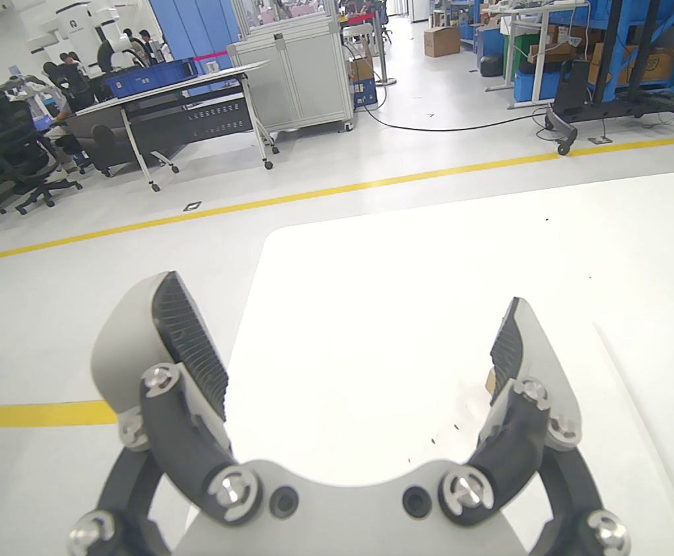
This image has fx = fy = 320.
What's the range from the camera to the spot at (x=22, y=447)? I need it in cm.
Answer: 114.3 centimeters
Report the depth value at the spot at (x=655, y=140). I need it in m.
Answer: 1.832 meters
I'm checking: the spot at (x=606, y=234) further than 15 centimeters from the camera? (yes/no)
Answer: Yes
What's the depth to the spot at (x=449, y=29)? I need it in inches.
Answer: 183.7 inches
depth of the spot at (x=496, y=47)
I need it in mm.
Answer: 3688 millimeters
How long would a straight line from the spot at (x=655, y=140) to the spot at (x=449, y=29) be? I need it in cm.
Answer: 409.7 centimeters
